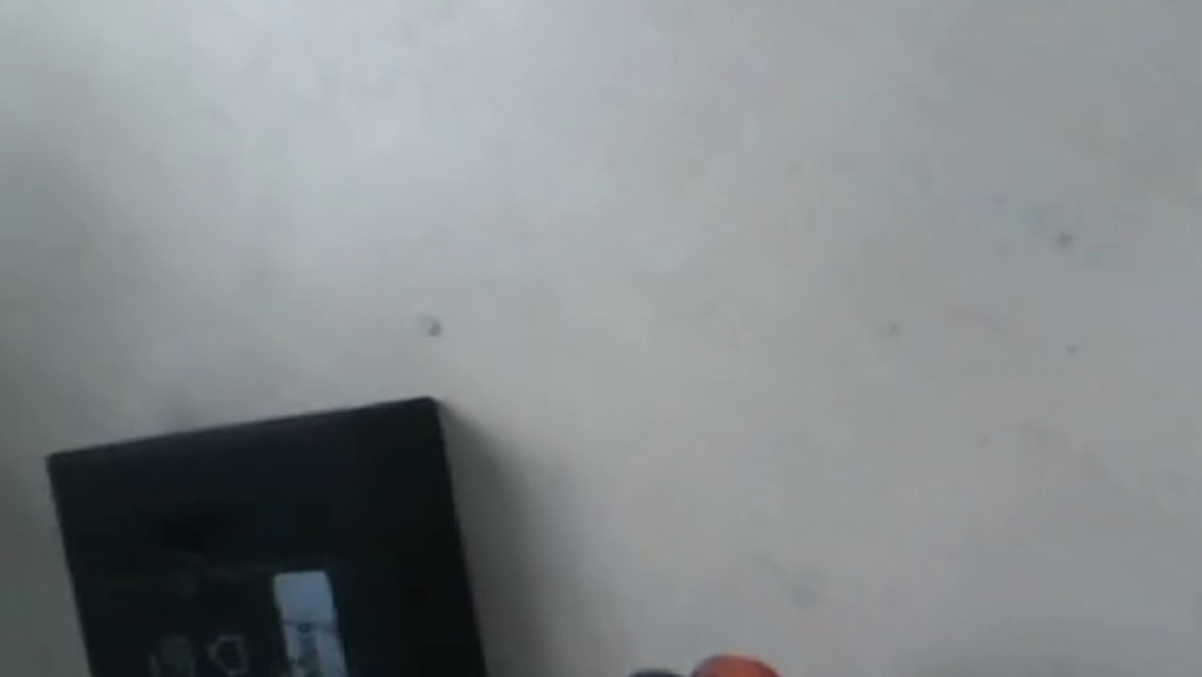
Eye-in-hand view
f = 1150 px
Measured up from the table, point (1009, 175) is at 0 millimeters.
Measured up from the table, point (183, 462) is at 24 millimeters.
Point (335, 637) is 24 millimeters above the table.
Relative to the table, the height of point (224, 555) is 24 millimeters.
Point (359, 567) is 24 millimeters above the table.
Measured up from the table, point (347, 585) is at 24 millimeters.
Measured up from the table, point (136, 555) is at 24 millimeters.
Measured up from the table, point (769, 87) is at 0 millimeters.
